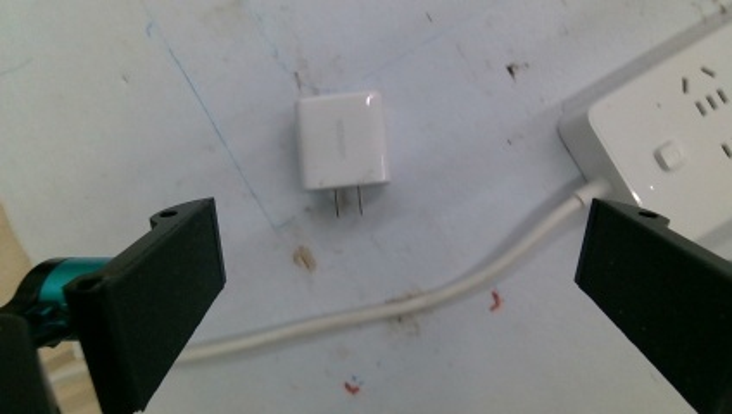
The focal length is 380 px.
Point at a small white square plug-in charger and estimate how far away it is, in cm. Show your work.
Location: (342, 140)
Edge pixels: (298, 157), (388, 149)
Size in the image = sqrt((388 - 298)**2 + (157 - 149)**2) = 90 px
True size ~ 4.6 cm
Distance from the camera = focal length * true size / size in the image = 380 * 4.6 / 90 = 19.4 cm
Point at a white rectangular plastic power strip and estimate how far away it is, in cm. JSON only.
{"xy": [665, 140], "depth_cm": 18.9}
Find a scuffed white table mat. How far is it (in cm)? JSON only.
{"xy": [121, 104], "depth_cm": 22.0}
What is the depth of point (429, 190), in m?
0.217
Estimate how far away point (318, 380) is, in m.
0.211
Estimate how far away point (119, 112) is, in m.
0.220
